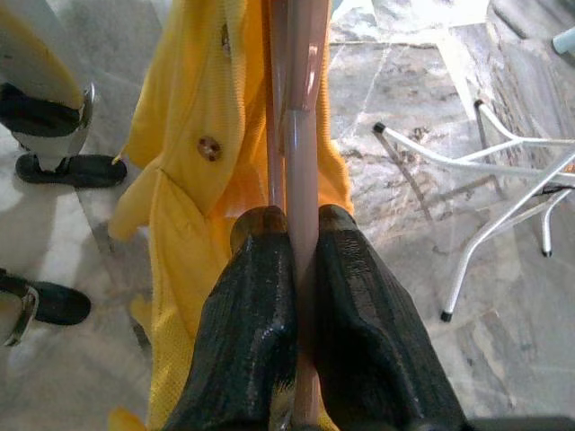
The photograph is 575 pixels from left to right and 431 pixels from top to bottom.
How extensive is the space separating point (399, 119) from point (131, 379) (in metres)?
0.963

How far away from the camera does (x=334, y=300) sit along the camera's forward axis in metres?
0.063

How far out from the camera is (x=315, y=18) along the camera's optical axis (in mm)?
72

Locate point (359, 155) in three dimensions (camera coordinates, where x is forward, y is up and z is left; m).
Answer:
(1.014, 0.156, -0.202)

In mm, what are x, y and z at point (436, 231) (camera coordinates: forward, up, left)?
(1061, -57, -435)

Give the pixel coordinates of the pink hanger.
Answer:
(301, 118)

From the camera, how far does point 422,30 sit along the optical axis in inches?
47.98

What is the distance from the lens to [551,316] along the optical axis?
116.3 centimetres

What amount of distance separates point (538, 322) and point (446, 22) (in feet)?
3.445

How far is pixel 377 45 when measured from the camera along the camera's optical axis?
1.125 m

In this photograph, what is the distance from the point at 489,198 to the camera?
1174 millimetres

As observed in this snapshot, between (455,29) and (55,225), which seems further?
(455,29)

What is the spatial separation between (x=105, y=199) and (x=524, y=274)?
1.222 meters

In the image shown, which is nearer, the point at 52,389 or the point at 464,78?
the point at 52,389

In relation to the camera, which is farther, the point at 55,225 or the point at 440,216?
the point at 440,216

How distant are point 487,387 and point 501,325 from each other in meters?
0.183

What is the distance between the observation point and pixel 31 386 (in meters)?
0.626

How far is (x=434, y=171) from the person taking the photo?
1.107 meters
